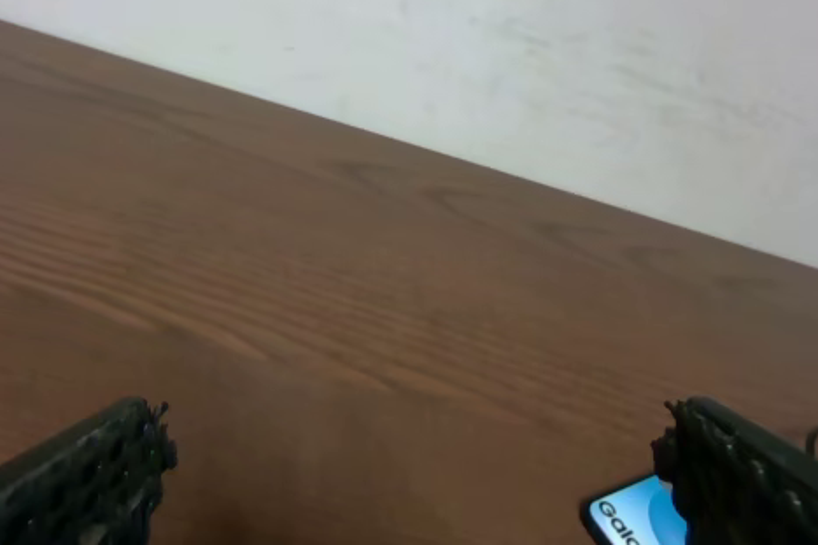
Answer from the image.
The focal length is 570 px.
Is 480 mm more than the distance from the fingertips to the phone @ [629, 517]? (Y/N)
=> Y
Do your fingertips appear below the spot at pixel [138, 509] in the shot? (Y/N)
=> N
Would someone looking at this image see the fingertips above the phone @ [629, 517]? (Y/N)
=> Y
